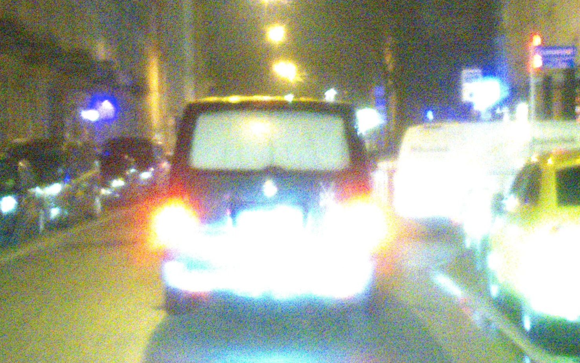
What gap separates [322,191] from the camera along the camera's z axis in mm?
10947

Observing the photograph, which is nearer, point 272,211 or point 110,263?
point 272,211

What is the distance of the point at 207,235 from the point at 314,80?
152 cm

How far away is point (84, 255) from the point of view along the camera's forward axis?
20189mm

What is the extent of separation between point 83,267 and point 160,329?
20.2 feet

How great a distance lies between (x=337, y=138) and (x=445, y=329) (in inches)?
73.7

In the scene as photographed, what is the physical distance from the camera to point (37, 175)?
74.5 ft

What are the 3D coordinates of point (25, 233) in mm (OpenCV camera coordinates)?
(-4411, 852, 22566)

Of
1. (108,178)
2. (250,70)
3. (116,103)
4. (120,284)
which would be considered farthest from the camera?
(116,103)

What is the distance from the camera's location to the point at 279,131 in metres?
11.1

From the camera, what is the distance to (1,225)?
22407 mm

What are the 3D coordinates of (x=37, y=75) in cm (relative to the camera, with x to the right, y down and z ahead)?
(-829, -346, 4434)

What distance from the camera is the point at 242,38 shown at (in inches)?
437

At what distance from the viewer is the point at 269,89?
36.3 ft

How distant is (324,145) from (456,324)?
210 centimetres

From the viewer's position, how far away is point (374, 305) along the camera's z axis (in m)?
11.2

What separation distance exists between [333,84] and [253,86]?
64 cm

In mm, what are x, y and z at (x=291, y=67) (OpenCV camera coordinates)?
(9, -916, 10950)

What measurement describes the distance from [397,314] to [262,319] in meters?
1.70

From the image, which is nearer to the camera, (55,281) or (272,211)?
(272,211)

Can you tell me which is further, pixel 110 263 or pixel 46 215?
pixel 46 215

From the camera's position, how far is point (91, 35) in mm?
57407

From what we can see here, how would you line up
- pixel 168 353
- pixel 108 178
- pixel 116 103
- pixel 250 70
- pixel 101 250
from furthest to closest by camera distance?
pixel 116 103 → pixel 108 178 → pixel 101 250 → pixel 250 70 → pixel 168 353
